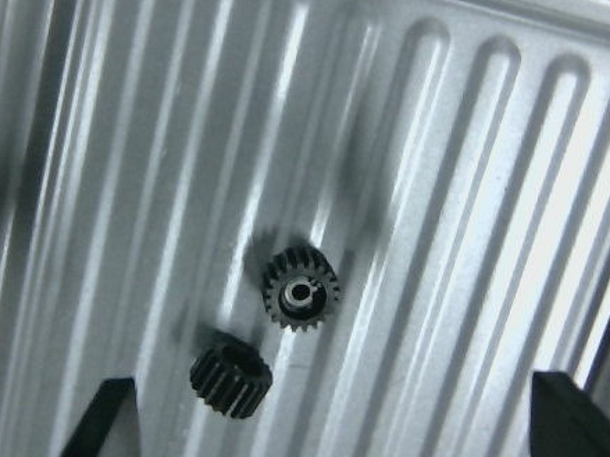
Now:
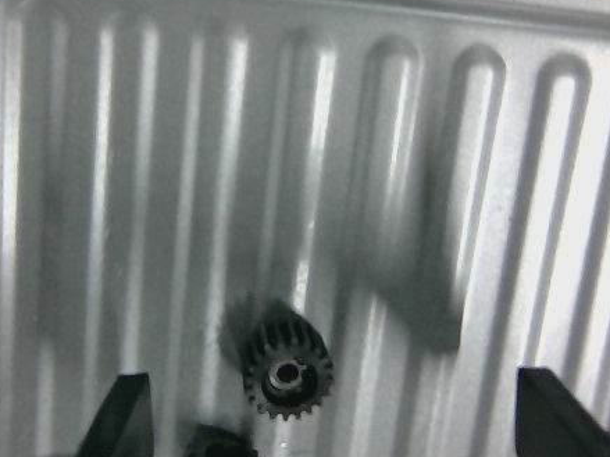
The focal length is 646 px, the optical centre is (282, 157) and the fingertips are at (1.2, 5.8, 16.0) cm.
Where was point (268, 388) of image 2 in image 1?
[283, 302]
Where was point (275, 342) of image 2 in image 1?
[295, 262]
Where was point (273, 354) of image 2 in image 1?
[292, 272]
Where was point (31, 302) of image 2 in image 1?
[90, 202]
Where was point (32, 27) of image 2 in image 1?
out of view
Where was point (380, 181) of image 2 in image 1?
[401, 140]
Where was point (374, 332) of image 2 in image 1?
[376, 270]
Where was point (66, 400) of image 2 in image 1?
[105, 293]
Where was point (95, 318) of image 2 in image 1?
[142, 225]
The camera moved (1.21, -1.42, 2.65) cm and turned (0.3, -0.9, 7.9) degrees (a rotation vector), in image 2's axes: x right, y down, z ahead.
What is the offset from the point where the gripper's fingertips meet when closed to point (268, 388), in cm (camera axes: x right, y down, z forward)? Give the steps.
Match in image 1: (283, 302)
Lens distortion: small
With the camera's turn undone = (283, 302) rotated by (-0.3, 0.9, -7.9) degrees = (313, 303)
Disparity in y = 303 − 388 = -85 px
Pixels from centre = 303 − 157 = 146 px
Depth = (focal length × move down − pixels from centre × move ahead) / disparity = (646 × (-1.42) − 146 × 2.65) / (-85) = (-917.32 − 386.9) / (-85) = -1304.22 / (-85) = 15.3 cm
Right of the camera = (x − centre x) × depth / focal length = (268 − 282) × 15.3 / 646 = -0.3 cm
Down from the camera = (y − centre y) × depth / focal length = (388 − 157) × 15.3 / 646 = 5.5 cm
Offset = (right, down, depth) − fingertips = (-0.3, 5.5, 15.3) − (1.2, 5.8, 16.0) = (-1.5, -0.3, -0.7) cm
Between the fingers? yes
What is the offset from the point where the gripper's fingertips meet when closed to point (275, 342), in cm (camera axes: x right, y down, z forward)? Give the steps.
Match in image 1: (295, 262)
Lens distortion: small
With the camera's turn undone = (295, 262) rotated by (-0.3, 0.9, -7.9) degrees = (320, 262)
Disparity in y = 262 − 342 = -80 px
Pixels from centre = 262 − 157 = 105 px
Depth = (focal length × move down − pixels from centre × move ahead) / disparity = (646 × (-1.42) − 105 × 2.65) / (-80) = (-917.32 − 278.25) / (-80) = -1195.57 / (-80) = 14.9 cm
Right of the camera = (x − centre x) × depth / focal length = (275 − 282) × 14.9 / 646 = -0.2 cm
Down from the camera = (y − centre y) × depth / focal length = (342 − 157) × 14.9 / 646 = 4.3 cm
Offset = (right, down, depth) − fingertips = (-0.2, 4.3, 14.9) − (1.2, 5.8, 16.0) = (-1.4, -1.5, -1.1) cm
Between the fingers? maybe
